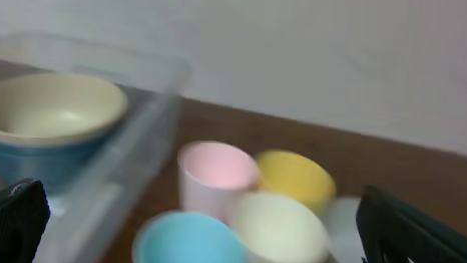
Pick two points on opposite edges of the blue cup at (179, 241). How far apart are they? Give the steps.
True size: about 7.9 cm
Edges: (134, 241), (240, 241)
Apparent size = 240 - 134 = 106 px
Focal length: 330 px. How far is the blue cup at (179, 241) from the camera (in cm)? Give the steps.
Depth = focal length * true size / apparent size = 330 * 7.9 / 106 = 24.6 cm
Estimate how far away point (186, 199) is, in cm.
33.1
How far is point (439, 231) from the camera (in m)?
0.065
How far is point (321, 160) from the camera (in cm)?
51.0
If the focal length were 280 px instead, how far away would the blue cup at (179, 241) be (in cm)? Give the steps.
Depth = focal length * true size / apparent size = 280 * 7.9 / 106 = 20.9 cm
